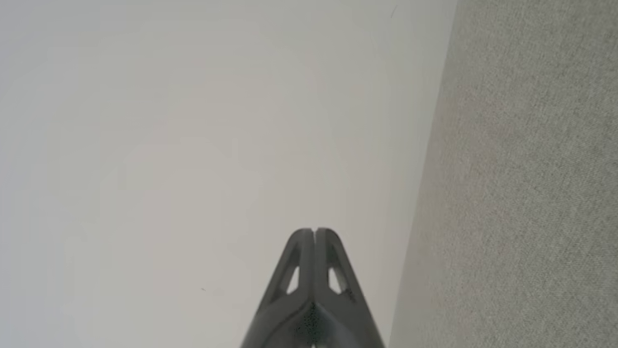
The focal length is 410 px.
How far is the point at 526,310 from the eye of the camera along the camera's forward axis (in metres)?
0.218

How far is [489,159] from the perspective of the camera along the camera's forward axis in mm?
261

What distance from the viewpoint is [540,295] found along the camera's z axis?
0.678 ft

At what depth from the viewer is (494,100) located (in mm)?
260

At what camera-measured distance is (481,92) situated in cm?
27.9

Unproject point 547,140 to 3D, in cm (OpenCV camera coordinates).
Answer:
(11.9, -1.7, 20.2)

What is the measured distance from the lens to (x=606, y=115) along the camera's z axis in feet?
0.538

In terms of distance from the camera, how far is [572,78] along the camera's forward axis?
184 millimetres

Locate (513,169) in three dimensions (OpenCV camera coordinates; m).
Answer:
(0.117, -0.002, 0.232)

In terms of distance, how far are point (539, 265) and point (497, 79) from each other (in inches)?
4.63

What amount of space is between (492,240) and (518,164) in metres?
0.055

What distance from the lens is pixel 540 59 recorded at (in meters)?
0.210

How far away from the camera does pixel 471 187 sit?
29.0 cm

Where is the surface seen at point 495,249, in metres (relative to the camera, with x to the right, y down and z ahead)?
(0.115, 0.046, 0.252)

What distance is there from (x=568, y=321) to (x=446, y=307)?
0.499 feet
